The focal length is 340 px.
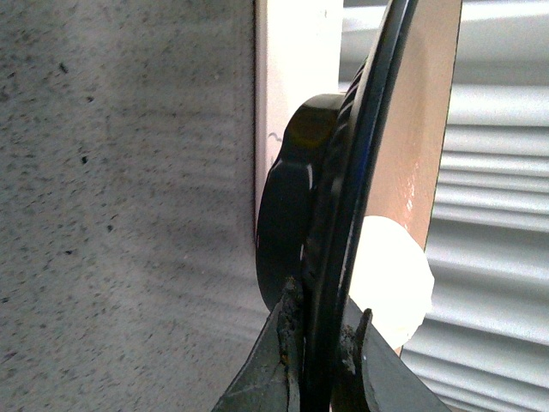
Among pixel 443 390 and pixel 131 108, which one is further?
pixel 443 390

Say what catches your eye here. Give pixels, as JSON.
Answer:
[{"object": "bun", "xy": [391, 283]}]

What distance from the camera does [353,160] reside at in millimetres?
66

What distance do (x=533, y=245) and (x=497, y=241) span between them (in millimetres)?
47

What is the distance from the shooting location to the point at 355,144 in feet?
0.217

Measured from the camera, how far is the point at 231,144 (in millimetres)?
273

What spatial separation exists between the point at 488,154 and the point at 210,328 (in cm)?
46.5

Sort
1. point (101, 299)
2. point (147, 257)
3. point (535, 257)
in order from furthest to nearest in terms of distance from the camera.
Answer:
1. point (535, 257)
2. point (147, 257)
3. point (101, 299)

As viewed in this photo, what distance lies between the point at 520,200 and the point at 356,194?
1.842 feet

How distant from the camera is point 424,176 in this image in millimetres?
234

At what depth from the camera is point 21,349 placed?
0.432ft

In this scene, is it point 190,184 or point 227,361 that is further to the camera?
point 227,361

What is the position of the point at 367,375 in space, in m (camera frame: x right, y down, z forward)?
(0.017, 0.031, 0.063)

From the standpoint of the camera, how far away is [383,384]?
61 mm

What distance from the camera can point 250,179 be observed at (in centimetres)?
31.5

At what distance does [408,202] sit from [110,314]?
191 mm

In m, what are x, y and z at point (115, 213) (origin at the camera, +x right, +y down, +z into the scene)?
(-0.079, 0.002, 0.169)

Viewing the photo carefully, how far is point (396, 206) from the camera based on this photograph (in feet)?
0.709
